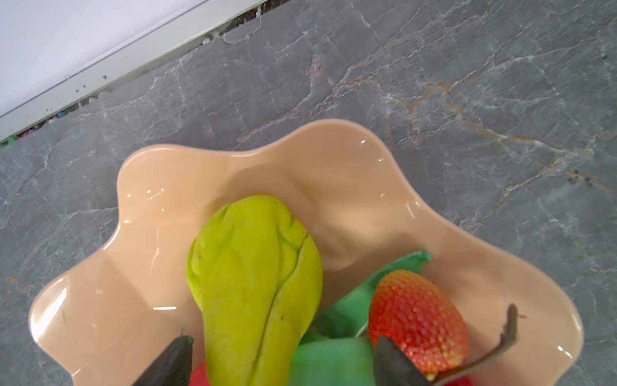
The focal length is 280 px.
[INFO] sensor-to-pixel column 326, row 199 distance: 0.143 meters.
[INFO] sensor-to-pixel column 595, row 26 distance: 0.169 meters.
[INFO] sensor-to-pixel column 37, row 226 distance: 0.210 meters.
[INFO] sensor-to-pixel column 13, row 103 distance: 0.236 meters.
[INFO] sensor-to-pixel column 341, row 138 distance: 0.116 meters.
